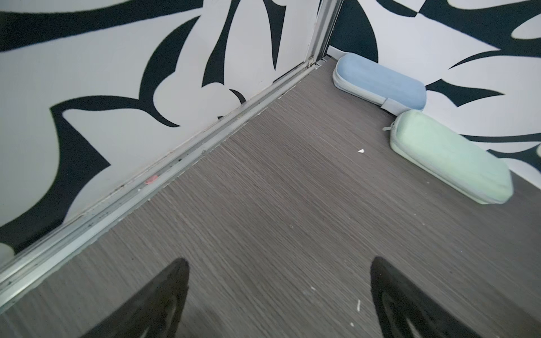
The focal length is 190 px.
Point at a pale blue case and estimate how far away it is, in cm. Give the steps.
Pixel: (380, 82)
Endpoints: (335, 67), (424, 105)
Span in the image = sqrt((424 - 335)**2 + (105 - 67)**2) = 97 px
True span ~ 17.3 cm
Distance = focal length * true span / span in the image = 190 * 17.3 / 97 = 33.9 cm
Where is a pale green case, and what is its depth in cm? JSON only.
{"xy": [451, 158], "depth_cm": 28.3}
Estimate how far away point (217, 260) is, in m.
0.199
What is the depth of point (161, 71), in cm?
21.7
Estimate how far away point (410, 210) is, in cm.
27.1
